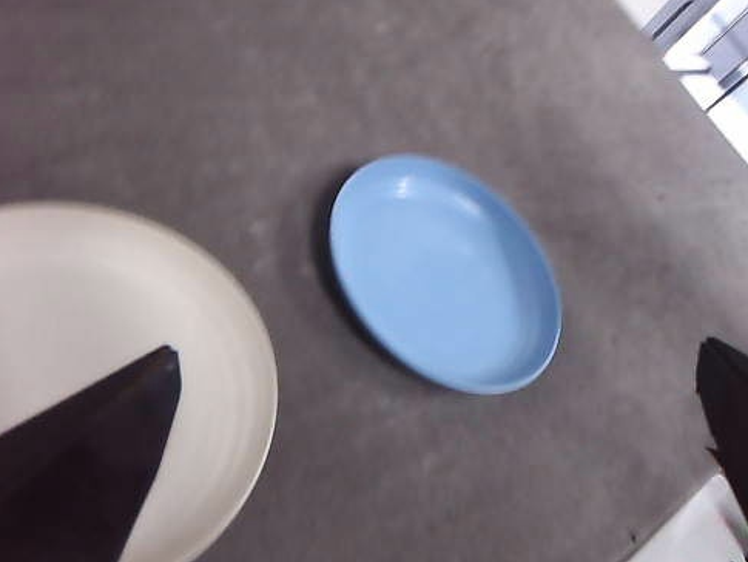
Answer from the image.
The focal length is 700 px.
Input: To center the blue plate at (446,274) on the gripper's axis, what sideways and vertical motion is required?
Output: 2 mm right / 174 mm down
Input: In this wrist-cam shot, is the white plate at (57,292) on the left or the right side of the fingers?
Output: Left
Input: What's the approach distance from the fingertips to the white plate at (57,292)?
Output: Approximately 230 mm
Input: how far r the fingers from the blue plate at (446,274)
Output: Approximately 414 mm
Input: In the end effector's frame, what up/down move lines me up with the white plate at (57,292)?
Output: 111 mm down
